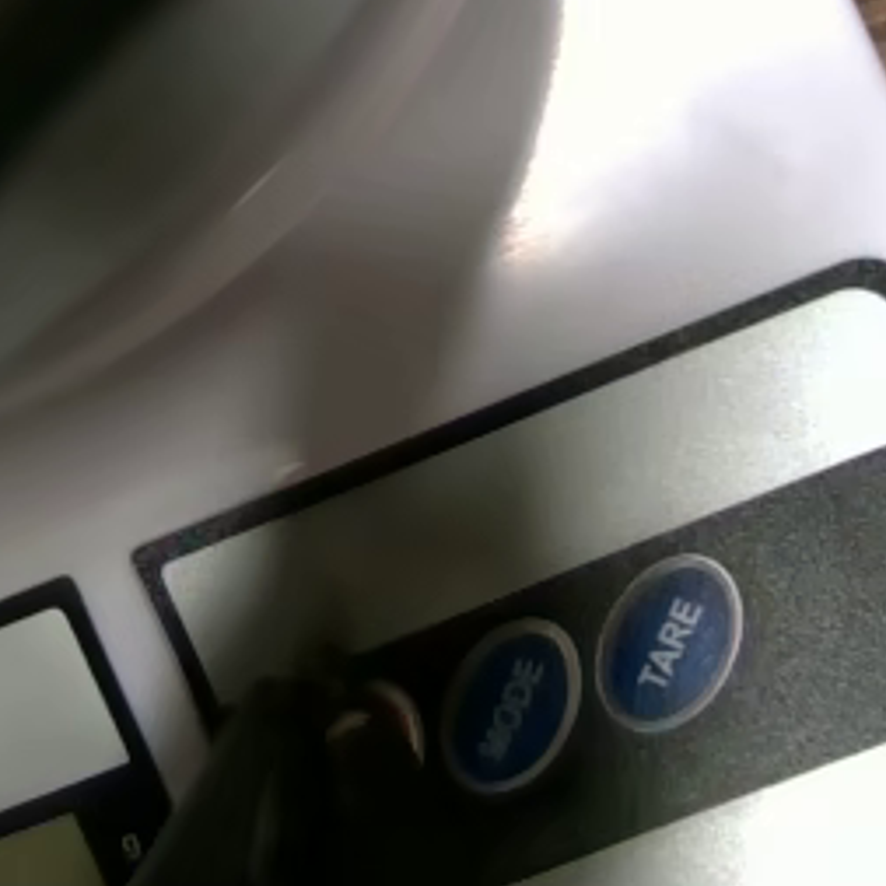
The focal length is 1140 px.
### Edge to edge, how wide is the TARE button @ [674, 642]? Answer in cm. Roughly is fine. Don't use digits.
One centimetre.

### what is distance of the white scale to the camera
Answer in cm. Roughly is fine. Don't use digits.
Nine centimetres.

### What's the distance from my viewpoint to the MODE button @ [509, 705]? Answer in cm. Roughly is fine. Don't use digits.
Ten centimetres.

